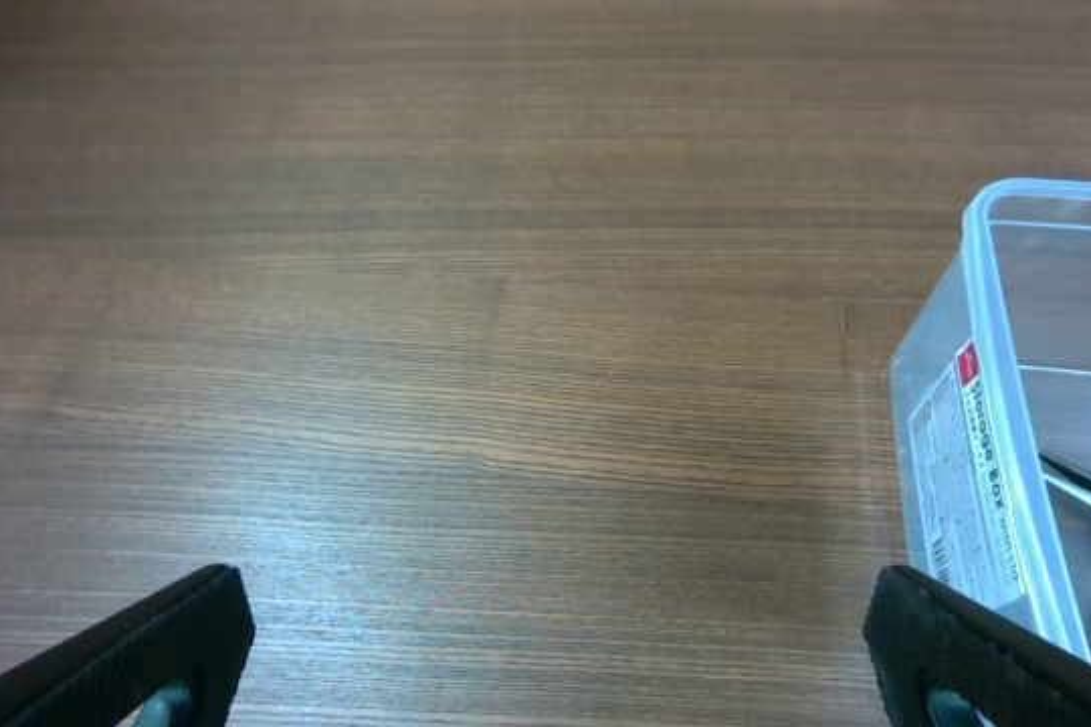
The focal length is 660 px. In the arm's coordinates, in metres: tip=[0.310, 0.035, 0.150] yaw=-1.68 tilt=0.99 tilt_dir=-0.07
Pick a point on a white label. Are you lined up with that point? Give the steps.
White label: at (970, 542)
Going straight down, the gripper lands at: (581, 689)
Error right in the image ≈ 0.119 m
Error up in the image ≈ 0.036 m
Image right, in the arm's axes = (cos(yaw), sin(yaw)) = (cos(-1.68), sin(-1.68)) = (-0.109, -0.994)
Image up, in the arm's axes = (-sin(yaw), cos(yaw)) = (0.994, -0.109)
Move = error right × image right + error up × image up = 0.119 × (-0.109, -0.994) + 0.036 × (0.994, -0.109) = (0.023, -0.122) m
Target = tip + move = (0.310, 0.035) + (0.023, -0.122) = (0.333, -0.087) m
Distance to move = √(0.023² + (-0.122)²) = 0.124 m
Lined up (within 0.02 m)? 0.124 ≥ 0.02, so no
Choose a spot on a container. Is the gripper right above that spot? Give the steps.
Container: at (1051, 360)
Going straight down, the gripper lands at: (581, 689)
Error right in the image ≈ 0.207 m
Error up in the image ≈ 0.130 m
Image right, in the arm's axes = (cos(yaw), sin(yaw)) = (cos(-1.68), sin(-1.68)) = (-0.109, -0.994)
Image up, in the arm's axes = (-sin(yaw), cos(yaw)) = (0.994, -0.109)
Move = error right × image right + error up × image up = 0.207 × (-0.109, -0.994) + 0.130 × (0.994, -0.109) = (0.107, -0.220) m
Target = tip + move = (0.310, 0.035) + (0.107, -0.220) = (0.417, -0.185) m
Distance to move = √(0.107² + (-0.220)²) = 0.245 m
Lined up (within 0.02 m)? 0.245 ≥ 0.02, so no
